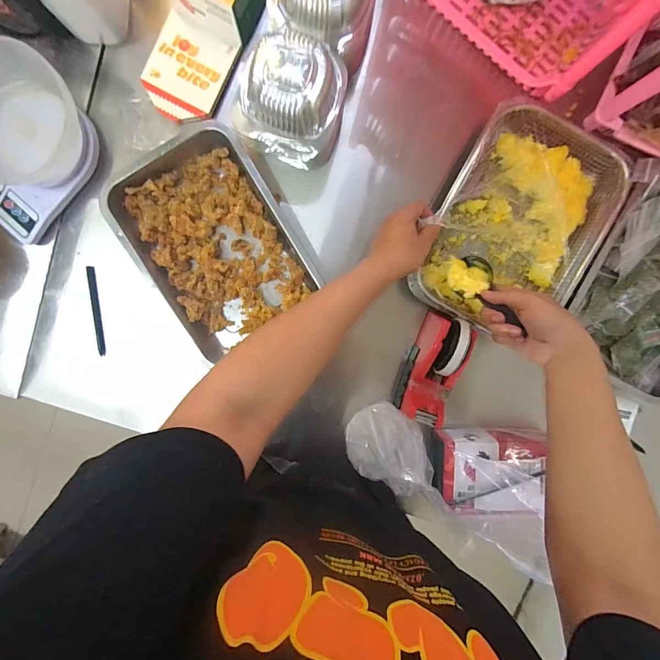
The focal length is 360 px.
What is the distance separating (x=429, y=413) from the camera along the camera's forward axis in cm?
49.3

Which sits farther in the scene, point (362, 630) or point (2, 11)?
point (2, 11)

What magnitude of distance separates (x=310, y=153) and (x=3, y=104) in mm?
413

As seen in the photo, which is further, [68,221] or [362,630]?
[68,221]

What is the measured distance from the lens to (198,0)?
18.84 inches

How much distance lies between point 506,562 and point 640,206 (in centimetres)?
49.7

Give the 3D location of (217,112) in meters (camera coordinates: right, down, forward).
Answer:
(-0.165, -0.318, 0.521)

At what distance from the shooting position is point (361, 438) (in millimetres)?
518

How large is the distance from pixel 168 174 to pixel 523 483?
0.66m

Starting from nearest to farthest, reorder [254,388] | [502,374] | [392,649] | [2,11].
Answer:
[392,649], [254,388], [2,11], [502,374]

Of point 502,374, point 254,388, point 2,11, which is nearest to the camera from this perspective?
point 254,388

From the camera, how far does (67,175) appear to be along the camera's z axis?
505 mm

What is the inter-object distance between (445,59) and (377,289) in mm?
410

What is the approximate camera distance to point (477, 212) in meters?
0.54

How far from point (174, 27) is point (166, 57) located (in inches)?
1.57

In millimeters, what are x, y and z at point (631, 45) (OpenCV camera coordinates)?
(394, -372, 466)

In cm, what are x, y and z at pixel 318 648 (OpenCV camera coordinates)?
(-0.6, 16.8, 18.8)

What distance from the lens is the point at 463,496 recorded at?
511mm

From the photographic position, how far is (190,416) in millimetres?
256

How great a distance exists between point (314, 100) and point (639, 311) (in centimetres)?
56.2

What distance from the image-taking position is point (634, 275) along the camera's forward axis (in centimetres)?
52.9

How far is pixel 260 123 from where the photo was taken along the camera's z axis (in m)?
0.45
